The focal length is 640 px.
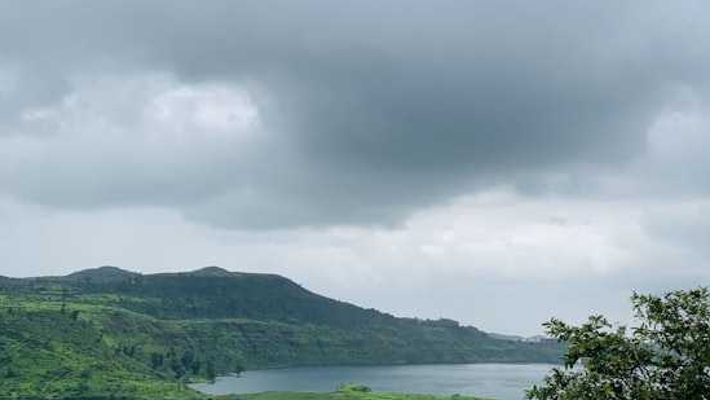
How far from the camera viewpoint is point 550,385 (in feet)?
67.2

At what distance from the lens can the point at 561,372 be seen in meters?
20.7

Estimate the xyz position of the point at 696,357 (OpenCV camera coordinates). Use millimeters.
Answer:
(10639, 4959, 19188)

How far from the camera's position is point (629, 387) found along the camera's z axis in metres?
19.6

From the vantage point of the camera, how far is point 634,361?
65.6ft

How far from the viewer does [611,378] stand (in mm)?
19832

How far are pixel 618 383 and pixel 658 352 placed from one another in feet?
6.02

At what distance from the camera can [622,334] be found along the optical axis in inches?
799

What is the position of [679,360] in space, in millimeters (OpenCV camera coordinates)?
(10465, 5214, 19882)

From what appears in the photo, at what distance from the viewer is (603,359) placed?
65.5ft

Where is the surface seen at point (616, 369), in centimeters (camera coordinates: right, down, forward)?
(829, 542, 1968)

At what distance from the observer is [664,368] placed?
19.9 m

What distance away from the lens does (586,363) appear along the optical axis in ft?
67.0
